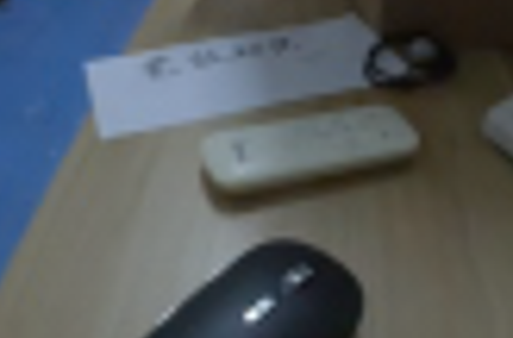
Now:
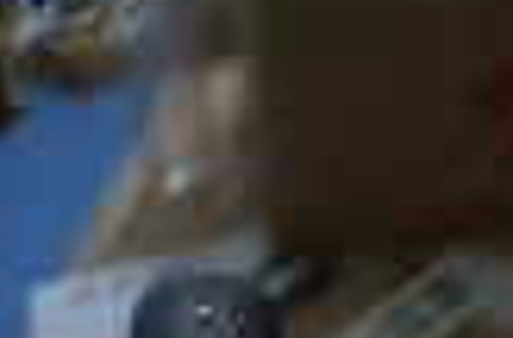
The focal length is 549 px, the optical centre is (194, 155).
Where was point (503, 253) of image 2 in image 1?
out of view
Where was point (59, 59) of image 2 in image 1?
out of view
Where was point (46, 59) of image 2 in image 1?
out of view
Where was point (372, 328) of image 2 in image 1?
out of view
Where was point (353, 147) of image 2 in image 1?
out of view
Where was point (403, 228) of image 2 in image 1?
out of view
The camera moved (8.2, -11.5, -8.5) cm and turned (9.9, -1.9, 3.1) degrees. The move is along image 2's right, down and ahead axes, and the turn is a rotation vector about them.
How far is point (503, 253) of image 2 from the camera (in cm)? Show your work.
In image 1: out of view, so can't triangulate
Depth ≈ 43.5 cm
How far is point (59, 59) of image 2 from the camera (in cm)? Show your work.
In image 1: out of view, so can't triangulate
Depth ≈ 266.8 cm
